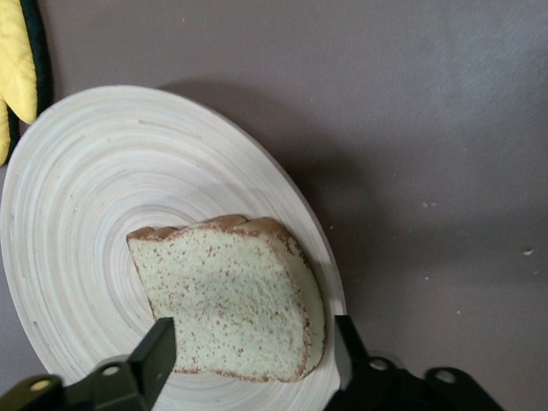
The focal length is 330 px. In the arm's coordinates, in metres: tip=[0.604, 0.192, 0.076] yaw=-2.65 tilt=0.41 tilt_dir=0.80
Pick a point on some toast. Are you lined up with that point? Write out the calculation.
Toast: pixel (229, 299)
Going straight down, the gripper lands at: (279, 294)
Gap right in the image ≈ -0.037 m
Gap up in the image ≈ -0.011 m
Image right, in the arm's axes = (cos(yaw), sin(yaw)) = (cos(-2.65), sin(-2.65)) = (-0.882, -0.472)
Image up, in the arm's axes = (-sin(yaw), cos(yaw)) = (0.472, -0.882)
Move = gap right × image right + gap up × image up = -0.037 × (-0.882, -0.472) + (-0.011) × (0.472, -0.882) = (0.027, 0.027) m
New position = tip + move = (0.604, 0.192) + (0.027, 0.027) = (0.631, 0.219) m
Distance to move = √(0.027² + 0.027²) = 0.038 m
Lined up (within 0.02 m)? 0.038 ≥ 0.02, so no
